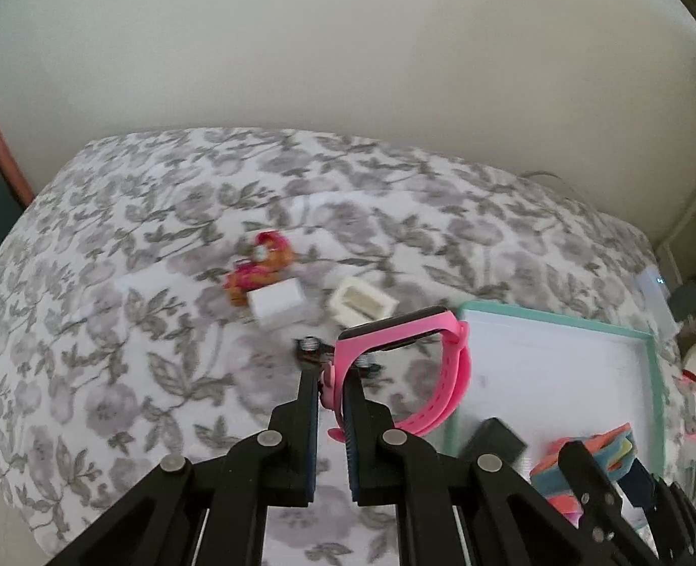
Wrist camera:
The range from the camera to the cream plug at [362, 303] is 26.7 centimeters.
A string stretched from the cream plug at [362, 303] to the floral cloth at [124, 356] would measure 24.4 centimeters.
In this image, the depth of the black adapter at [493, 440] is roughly 19.4 centimeters.
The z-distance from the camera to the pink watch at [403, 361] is 26.2 centimeters.
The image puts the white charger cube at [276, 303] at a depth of 24.5 centimeters.
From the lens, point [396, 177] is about 39.7 centimeters away.
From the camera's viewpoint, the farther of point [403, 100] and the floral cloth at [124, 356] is point [403, 100].
